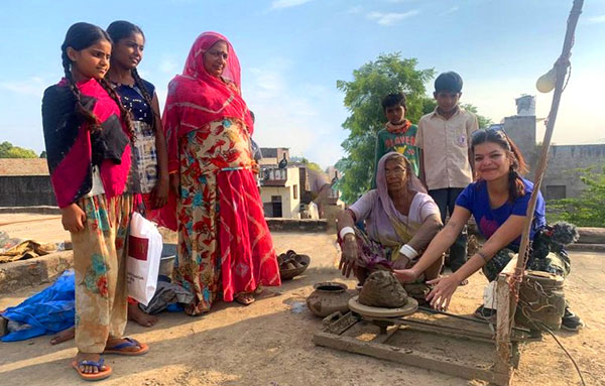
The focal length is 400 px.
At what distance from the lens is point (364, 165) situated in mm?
12680

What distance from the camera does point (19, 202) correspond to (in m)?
21.0

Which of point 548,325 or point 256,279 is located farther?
point 256,279

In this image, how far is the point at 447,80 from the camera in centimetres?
372

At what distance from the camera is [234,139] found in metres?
3.26

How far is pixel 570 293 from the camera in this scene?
139 inches

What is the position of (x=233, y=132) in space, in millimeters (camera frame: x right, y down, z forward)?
(-565, -495, 3264)

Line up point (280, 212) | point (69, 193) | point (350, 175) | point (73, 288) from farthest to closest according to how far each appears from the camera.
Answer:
1. point (280, 212)
2. point (350, 175)
3. point (73, 288)
4. point (69, 193)

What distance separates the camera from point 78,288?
2.20 m

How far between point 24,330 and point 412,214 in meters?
2.99

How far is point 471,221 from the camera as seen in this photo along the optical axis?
5.75 meters

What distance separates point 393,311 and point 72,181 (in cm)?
193

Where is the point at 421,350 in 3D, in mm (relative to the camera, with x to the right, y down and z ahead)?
(746, 982, 2490)

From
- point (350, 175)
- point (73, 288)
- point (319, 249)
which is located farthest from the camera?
point (350, 175)

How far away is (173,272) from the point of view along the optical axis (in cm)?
339

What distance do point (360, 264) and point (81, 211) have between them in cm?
197

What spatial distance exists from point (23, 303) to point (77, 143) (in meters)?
1.68

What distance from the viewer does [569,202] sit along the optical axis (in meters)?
13.4

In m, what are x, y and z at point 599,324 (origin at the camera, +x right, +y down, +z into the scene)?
(2.11, 0.93, 2.83)

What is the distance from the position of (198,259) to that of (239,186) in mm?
673

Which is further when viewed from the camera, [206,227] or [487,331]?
[206,227]

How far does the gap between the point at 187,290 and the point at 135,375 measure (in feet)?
3.46
